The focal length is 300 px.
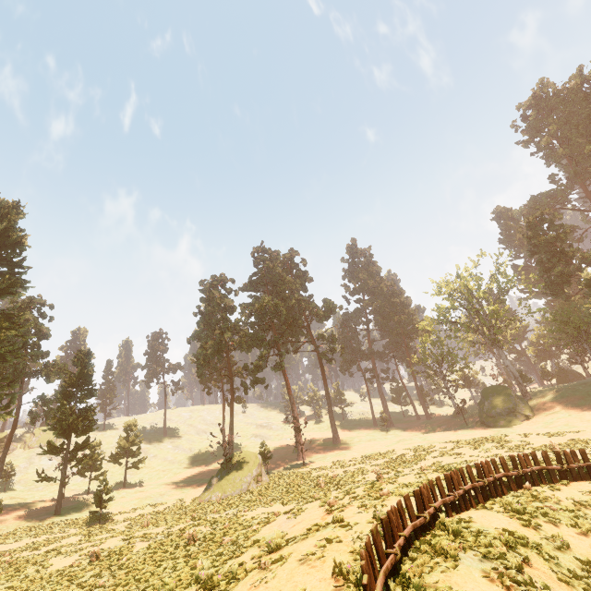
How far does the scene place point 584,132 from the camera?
159ft

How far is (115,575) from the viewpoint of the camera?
1308cm

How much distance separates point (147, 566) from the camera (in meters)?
13.7

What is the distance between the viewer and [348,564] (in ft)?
23.6

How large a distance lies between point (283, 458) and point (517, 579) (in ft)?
144

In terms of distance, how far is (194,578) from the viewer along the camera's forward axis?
1050cm

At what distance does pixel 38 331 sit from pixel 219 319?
71.5 feet

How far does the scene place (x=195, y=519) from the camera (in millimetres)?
21781

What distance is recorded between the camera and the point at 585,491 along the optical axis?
12.2 meters

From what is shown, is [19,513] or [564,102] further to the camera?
[564,102]

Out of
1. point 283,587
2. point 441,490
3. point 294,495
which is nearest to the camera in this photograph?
point 283,587

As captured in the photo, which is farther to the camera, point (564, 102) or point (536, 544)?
point (564, 102)

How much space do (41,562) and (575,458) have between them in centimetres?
2838

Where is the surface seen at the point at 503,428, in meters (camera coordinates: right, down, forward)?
(24.73, 15.85, 35.09)

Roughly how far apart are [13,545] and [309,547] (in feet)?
90.9

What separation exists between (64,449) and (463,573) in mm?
38136

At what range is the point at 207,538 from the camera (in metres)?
16.0

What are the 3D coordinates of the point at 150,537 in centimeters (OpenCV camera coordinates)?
(-850, 1416, 1727)

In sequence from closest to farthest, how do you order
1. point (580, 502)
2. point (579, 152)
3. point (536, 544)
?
point (536, 544) < point (580, 502) < point (579, 152)

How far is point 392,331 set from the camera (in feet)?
199

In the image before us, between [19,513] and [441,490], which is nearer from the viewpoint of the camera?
[441,490]

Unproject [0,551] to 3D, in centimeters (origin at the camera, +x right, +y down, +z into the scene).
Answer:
(-2042, 1774, 2045)

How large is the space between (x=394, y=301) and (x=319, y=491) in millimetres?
46120
